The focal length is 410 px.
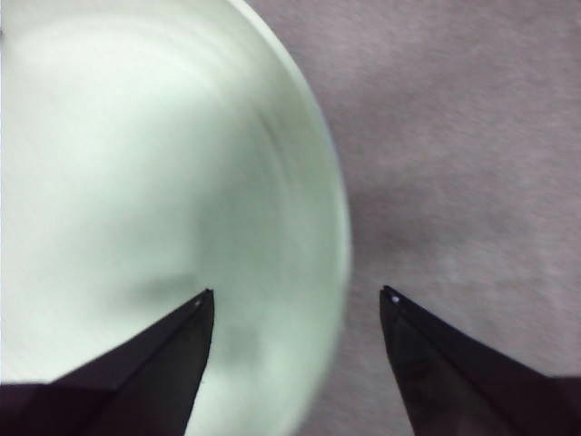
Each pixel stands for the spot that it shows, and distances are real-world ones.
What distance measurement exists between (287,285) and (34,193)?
0.113m

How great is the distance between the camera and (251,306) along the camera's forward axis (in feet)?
0.543

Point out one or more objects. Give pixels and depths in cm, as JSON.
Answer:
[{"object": "plate", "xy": [137, 182], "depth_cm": 17.4}]

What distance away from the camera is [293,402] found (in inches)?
5.97

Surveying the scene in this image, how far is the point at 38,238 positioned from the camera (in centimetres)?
17.2

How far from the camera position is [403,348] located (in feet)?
0.360

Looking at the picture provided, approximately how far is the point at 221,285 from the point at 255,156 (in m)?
0.055

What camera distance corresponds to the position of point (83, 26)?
16.6 cm

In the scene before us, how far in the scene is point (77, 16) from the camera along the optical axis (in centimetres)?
16.6

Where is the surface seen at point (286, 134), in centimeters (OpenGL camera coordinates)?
(-0.4, 3.3, -16.4)

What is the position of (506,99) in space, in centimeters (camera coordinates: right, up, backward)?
(12.5, 7.2, -24.9)

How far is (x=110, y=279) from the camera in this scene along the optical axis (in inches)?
6.75

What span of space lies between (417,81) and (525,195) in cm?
10.0

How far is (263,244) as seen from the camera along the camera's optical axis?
168 mm

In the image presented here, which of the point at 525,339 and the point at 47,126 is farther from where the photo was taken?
the point at 525,339

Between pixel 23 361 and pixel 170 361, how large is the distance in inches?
4.13

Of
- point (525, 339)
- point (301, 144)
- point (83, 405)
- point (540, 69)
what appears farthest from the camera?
point (525, 339)

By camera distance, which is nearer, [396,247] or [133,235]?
[133,235]
